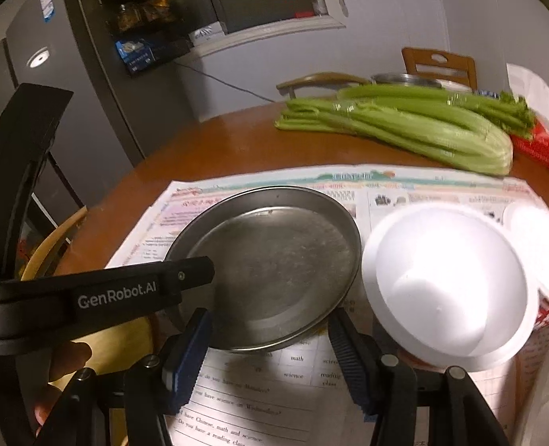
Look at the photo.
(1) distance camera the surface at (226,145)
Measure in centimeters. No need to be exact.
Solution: 45 centimeters
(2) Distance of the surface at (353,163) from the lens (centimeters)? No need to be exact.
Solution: 30 centimeters
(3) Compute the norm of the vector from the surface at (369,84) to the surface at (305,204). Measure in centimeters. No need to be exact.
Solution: 107 centimeters
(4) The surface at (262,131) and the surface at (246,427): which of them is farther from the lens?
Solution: the surface at (262,131)
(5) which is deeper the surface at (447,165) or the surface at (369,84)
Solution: the surface at (369,84)
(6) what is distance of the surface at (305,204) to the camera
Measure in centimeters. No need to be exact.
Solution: 20 centimeters
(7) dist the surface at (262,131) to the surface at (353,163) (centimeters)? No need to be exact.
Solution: 23 centimeters
